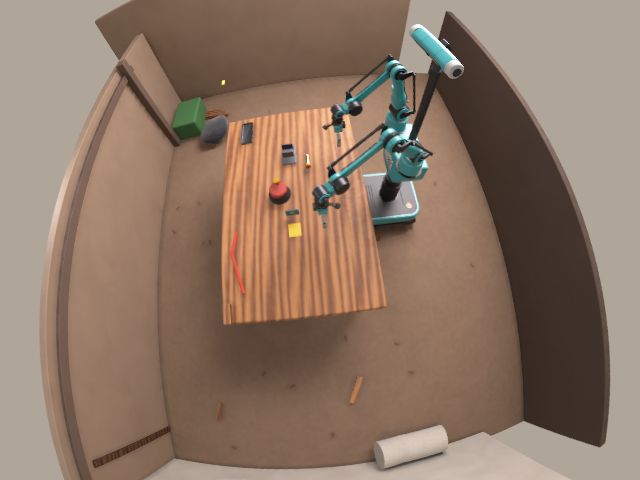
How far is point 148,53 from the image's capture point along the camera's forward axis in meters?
2.160

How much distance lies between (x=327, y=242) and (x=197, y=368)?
174.7 centimetres

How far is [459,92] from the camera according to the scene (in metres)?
2.593

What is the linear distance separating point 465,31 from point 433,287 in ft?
9.170

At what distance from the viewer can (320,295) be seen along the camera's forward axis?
5.132 feet

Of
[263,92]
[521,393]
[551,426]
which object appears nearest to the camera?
[551,426]

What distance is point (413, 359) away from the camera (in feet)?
6.923

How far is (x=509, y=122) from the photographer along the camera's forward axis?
189.4 centimetres

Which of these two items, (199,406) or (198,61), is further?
(198,61)

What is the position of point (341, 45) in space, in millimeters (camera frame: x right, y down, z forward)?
(266, -2406, 2736)

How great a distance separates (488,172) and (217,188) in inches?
114.73

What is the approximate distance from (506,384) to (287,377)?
2.130 meters

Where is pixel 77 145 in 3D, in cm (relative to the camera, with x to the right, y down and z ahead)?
(-187.9, -73.2, 140.1)

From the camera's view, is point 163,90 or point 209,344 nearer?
point 209,344

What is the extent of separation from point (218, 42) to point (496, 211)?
3.658 meters

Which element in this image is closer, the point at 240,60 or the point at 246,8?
the point at 246,8

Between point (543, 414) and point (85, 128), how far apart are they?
4.680 m

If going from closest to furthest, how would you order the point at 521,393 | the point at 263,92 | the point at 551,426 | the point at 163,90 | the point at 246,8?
the point at 551,426 < the point at 521,393 < the point at 246,8 < the point at 163,90 < the point at 263,92

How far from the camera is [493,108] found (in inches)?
81.45

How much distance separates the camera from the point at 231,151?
1932 mm

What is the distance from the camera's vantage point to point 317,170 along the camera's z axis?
183.5 cm

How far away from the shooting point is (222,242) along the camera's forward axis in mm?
1698

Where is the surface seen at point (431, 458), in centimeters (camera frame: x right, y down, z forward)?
(94.6, 185.4, 162.5)
